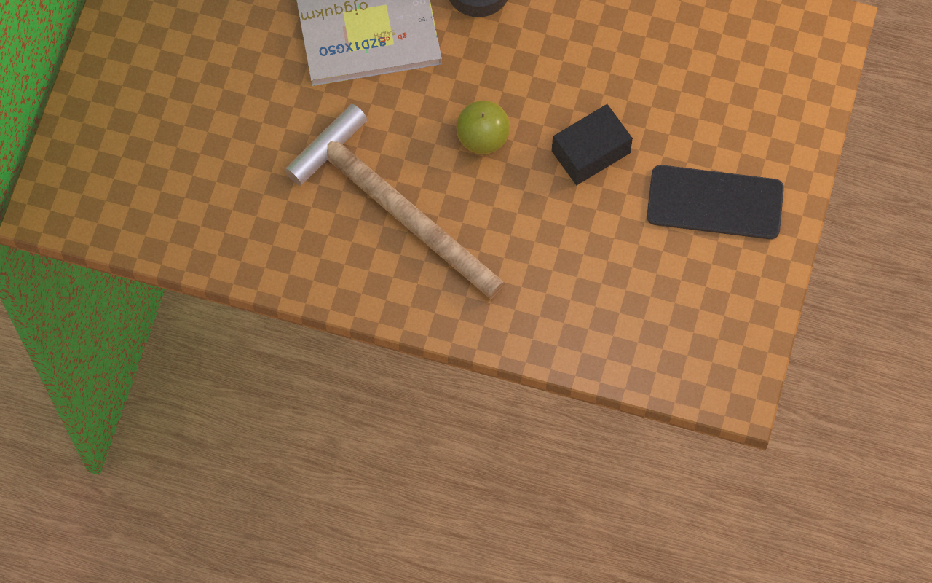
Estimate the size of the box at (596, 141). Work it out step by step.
Actual size: about 8.2 cm
Endpoints: (561, 163), (622, 125)
Apparent size = sqrt((622 - 561)^2 + (163 - 125)^2) = 72 px
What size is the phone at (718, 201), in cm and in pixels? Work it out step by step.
Actual size: about 15.1 cm
Endpoints: (649, 193), (781, 210)
Apparent size = sqrt((781 - 649)^2 + (210 - 193)^2) = 133 px
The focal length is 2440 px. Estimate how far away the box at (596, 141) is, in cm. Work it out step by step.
Distance = focal length * actual size / apparent size = 2440 * 8.2 / 72 = 277.9 cm
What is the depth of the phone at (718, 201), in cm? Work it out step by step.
Distance = focal length * actual size / apparent size = 2440 * 15.1 / 133 = 277.0 cm
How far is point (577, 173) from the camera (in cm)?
276.4
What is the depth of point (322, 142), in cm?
278.5
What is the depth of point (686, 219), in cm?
277.1
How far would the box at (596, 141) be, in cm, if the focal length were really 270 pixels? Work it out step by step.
Distance = focal length * actual size / apparent size = 270 * 8.2 / 72 = 30.8 cm
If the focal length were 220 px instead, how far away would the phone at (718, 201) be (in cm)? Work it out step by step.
Distance = focal length * actual size / apparent size = 220 * 15.1 / 133 = 25.0 cm
